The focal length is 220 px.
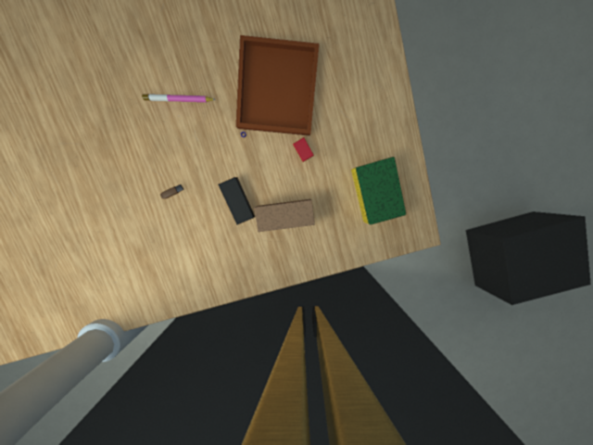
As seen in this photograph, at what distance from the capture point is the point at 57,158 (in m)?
0.425

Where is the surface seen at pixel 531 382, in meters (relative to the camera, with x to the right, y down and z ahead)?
(1.562, 1.063, 1.454)

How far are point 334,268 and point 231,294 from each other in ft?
0.753

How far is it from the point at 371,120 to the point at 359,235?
228mm

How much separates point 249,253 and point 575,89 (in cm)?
193.3

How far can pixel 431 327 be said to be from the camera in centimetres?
138.7

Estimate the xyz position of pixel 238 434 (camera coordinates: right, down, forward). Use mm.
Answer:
(-147, 537, 555)

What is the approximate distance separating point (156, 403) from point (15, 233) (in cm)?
65.5

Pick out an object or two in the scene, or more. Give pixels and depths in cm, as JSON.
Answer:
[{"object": "block", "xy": [303, 149], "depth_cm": 41.4}, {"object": "tray", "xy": [276, 85], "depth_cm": 40.6}, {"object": "pen", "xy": [176, 98], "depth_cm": 40.1}, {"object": "USB stick", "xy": [171, 191], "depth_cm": 42.7}, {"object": "box", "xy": [284, 215], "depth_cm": 40.0}, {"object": "sponge", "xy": [379, 191], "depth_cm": 40.3}]

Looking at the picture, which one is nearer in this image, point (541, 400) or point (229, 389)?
point (229, 389)

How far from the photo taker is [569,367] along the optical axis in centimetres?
144.0

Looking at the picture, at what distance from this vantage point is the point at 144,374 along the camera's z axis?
2.946 ft

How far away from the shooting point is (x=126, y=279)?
1.519ft

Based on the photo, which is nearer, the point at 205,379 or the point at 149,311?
the point at 149,311

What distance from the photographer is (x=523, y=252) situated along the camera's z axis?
106.9cm

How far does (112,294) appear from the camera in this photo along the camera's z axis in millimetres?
468

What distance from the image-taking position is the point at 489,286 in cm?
122.7

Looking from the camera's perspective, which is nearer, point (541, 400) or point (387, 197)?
point (387, 197)
